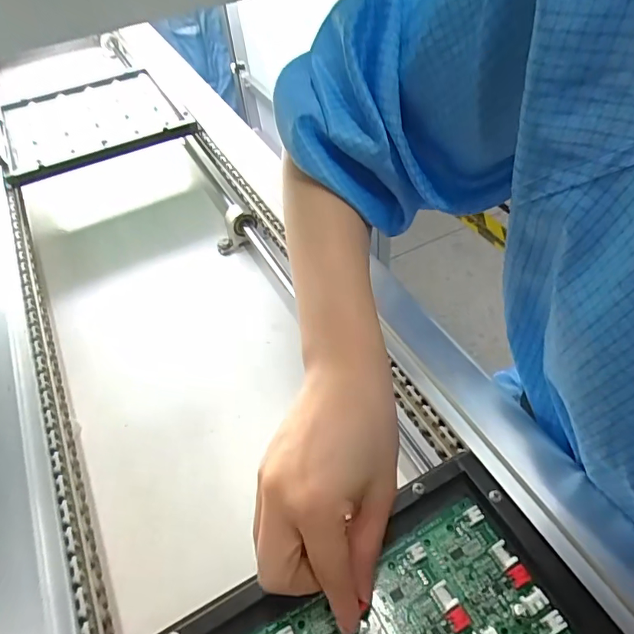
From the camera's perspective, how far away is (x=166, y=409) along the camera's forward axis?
1.436 feet

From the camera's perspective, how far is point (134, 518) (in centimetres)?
38.1

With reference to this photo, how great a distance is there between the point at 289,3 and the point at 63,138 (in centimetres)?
31.8

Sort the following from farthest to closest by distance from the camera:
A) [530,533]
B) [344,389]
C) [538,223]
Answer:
[530,533] > [344,389] > [538,223]

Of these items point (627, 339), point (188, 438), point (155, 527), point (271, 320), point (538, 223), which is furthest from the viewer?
point (271, 320)

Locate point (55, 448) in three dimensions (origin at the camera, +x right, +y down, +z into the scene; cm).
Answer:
(-17.2, 8.7, 31.7)

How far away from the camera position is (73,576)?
0.265 meters

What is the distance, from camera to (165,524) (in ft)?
1.233

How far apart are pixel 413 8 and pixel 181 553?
385 millimetres

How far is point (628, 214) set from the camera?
7.11 inches

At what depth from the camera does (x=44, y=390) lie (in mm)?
345

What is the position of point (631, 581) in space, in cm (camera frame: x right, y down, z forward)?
(16.3, 13.7, 24.4)

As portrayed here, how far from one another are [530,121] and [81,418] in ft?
1.370

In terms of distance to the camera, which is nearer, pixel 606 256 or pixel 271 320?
pixel 606 256

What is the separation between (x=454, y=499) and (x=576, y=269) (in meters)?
0.150

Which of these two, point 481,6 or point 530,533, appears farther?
point 530,533

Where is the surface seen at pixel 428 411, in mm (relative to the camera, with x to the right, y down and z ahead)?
(76, 65, 324)

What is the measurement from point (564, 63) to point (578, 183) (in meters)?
0.045

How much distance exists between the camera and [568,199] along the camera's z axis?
19.5cm

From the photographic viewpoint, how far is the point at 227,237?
1.832 feet

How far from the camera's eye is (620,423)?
203 millimetres

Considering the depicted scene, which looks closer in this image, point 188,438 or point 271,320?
point 188,438

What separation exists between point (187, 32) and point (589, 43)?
895 mm
